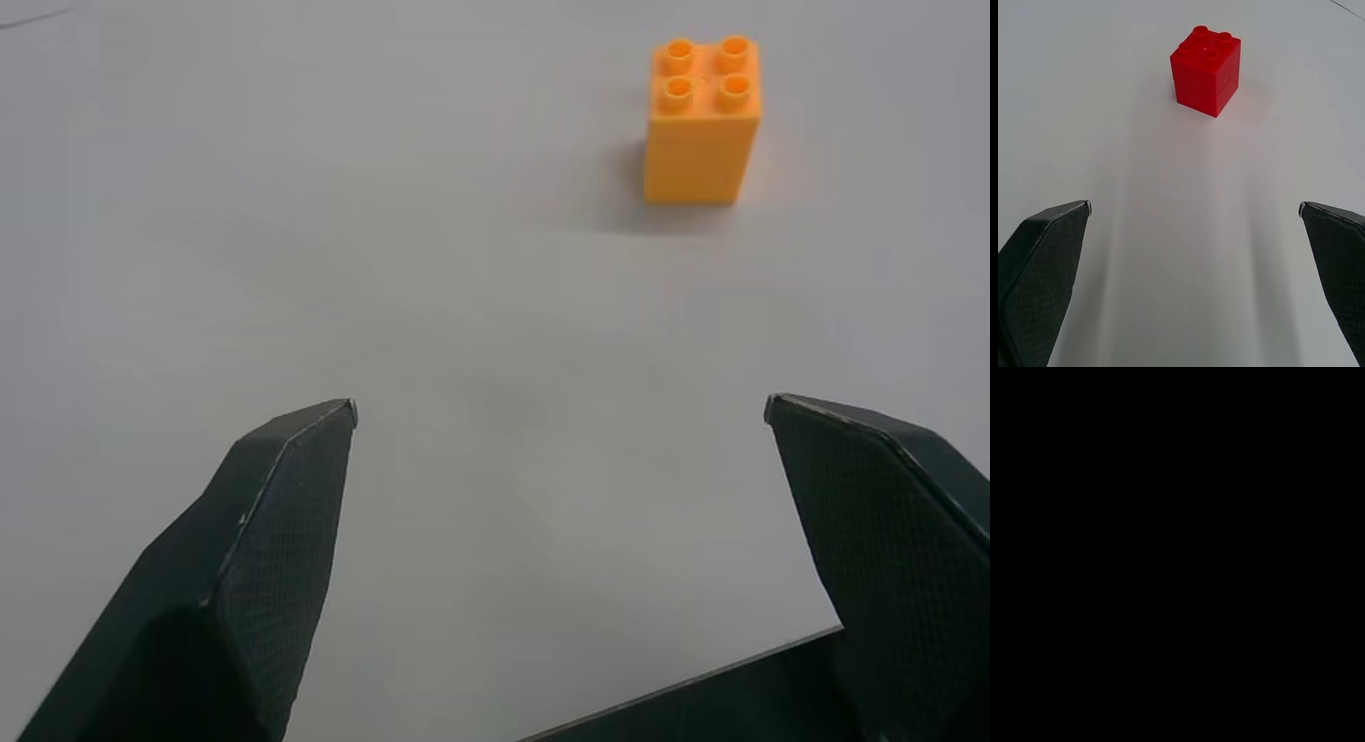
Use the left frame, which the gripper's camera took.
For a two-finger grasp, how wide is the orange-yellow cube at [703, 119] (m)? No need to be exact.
approx. 0.03 m
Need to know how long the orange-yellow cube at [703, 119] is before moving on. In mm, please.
approx. 46 mm
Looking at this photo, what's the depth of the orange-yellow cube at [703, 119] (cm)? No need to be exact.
approx. 17 cm
